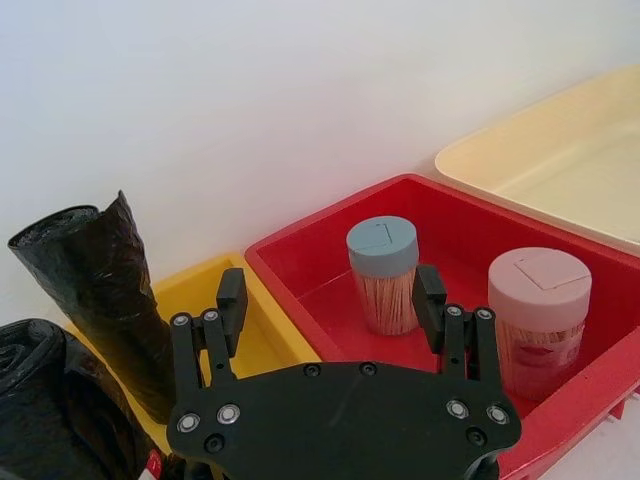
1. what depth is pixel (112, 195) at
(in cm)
Looks like 29.9 centimetres.
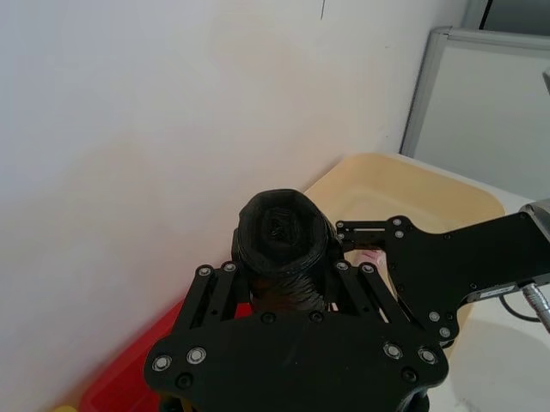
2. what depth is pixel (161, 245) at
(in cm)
Looks like 33.5 centimetres.
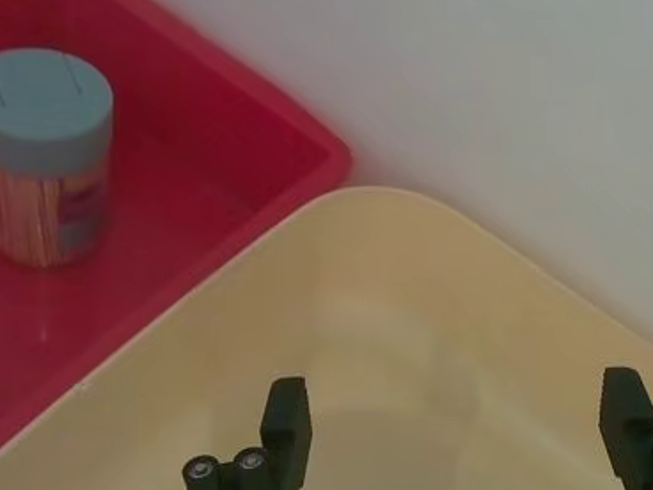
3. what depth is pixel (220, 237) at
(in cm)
Looks like 33.1 centimetres.
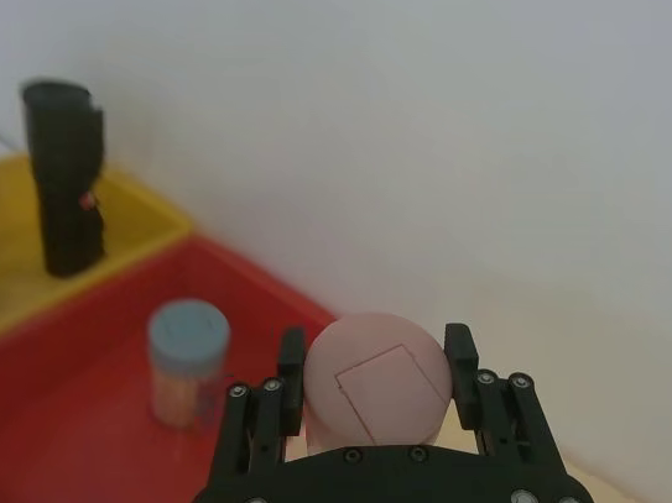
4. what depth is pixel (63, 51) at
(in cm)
Looks like 42.7 centimetres.
